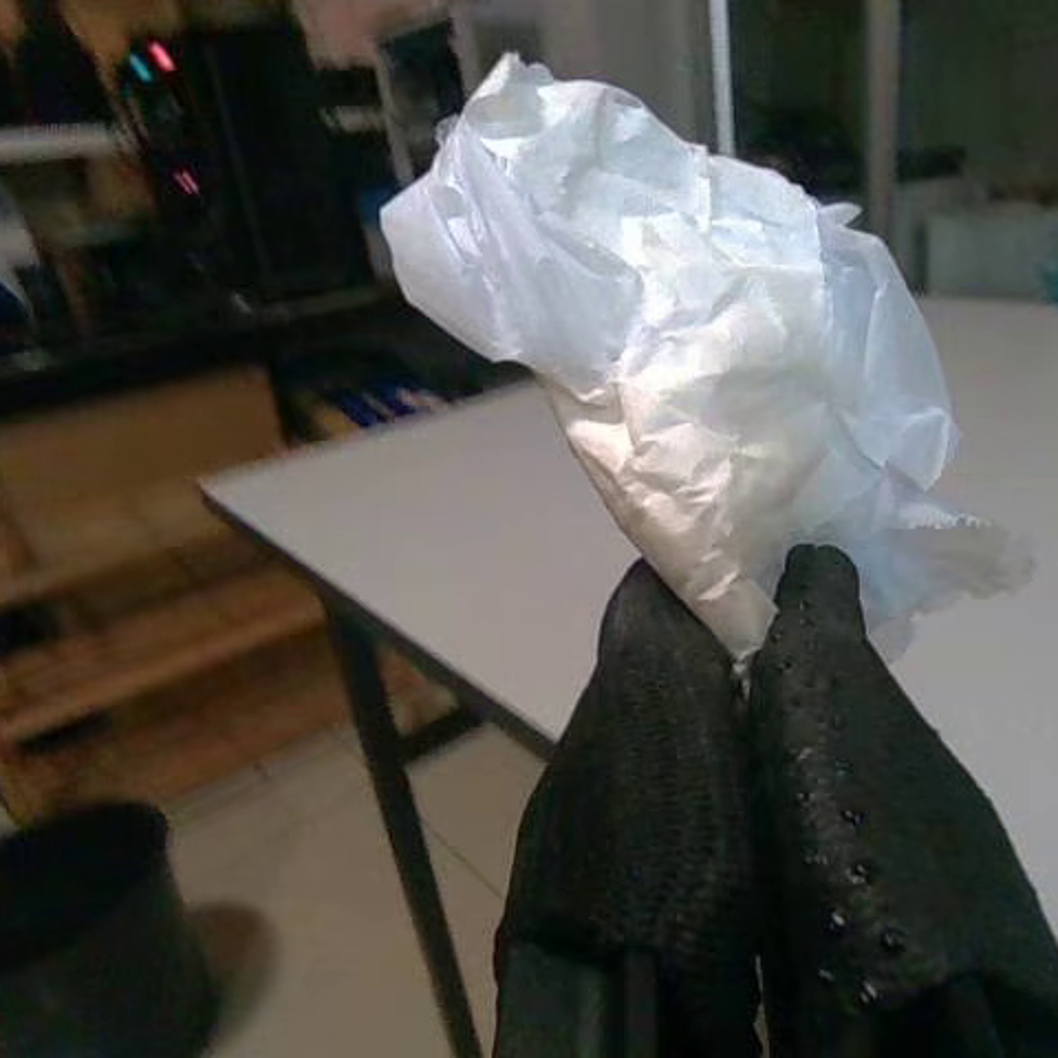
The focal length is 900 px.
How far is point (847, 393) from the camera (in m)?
0.10
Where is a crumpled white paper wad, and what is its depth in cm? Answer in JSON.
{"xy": [684, 378], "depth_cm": 8.7}
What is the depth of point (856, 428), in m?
0.10
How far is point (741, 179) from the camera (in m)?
0.10
